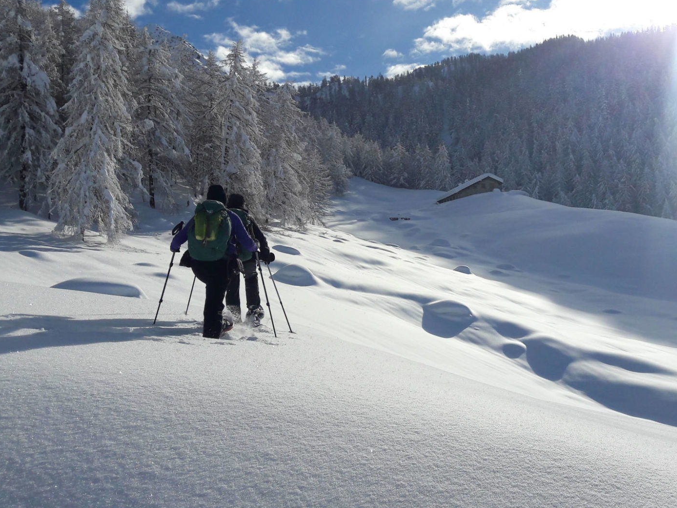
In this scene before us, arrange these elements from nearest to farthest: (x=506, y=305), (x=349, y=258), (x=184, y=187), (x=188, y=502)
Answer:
(x=188, y=502)
(x=506, y=305)
(x=349, y=258)
(x=184, y=187)

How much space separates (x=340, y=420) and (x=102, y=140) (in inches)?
670

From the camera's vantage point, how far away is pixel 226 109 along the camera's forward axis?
24.2m

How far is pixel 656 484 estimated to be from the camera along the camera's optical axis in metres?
2.23

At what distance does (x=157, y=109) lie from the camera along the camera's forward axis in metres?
25.7

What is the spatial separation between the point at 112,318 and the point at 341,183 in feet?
215

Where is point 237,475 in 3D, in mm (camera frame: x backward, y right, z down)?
(-2014, -427, 943)

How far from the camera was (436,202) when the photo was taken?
6679cm

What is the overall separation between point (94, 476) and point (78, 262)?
1064 cm

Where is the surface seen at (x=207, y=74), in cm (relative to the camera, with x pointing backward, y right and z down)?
(-2697, -736, -1013)

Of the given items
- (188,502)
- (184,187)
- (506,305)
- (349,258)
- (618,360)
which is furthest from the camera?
(184,187)

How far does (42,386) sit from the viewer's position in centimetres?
272

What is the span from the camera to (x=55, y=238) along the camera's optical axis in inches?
634

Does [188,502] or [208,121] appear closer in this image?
[188,502]

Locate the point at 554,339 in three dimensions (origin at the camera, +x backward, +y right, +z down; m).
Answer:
(-10.17, 4.74, 1.88)

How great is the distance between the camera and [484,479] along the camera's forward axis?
2105 millimetres

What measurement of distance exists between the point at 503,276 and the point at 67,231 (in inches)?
801

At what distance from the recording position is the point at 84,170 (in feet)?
54.6

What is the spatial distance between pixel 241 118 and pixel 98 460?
23.7 meters

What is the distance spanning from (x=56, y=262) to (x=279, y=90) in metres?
23.4

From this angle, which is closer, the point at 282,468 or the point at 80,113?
the point at 282,468

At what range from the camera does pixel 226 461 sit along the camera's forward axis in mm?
2115

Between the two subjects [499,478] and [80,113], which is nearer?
[499,478]
